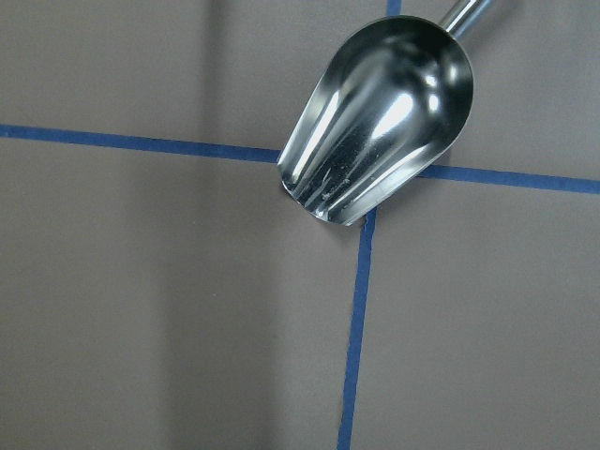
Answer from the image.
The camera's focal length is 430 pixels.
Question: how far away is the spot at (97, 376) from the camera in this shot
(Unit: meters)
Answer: 0.346

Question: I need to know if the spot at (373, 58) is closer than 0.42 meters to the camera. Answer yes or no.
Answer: Yes.

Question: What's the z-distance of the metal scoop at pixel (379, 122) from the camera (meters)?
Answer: 0.302

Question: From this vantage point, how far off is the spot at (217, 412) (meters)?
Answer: 0.343

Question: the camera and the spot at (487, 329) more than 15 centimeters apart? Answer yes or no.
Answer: Yes.

